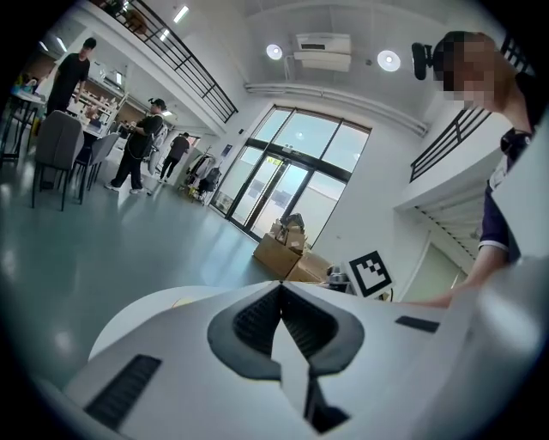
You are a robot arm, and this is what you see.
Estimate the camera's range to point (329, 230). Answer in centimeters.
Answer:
Approximately 266.0 centimeters.
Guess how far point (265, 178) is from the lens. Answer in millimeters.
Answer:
I'd say 3563 millimeters.
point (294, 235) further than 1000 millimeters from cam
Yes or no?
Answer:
yes
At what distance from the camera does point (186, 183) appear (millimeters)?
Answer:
Depth: 3552 millimeters.
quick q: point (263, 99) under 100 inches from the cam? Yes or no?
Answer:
no
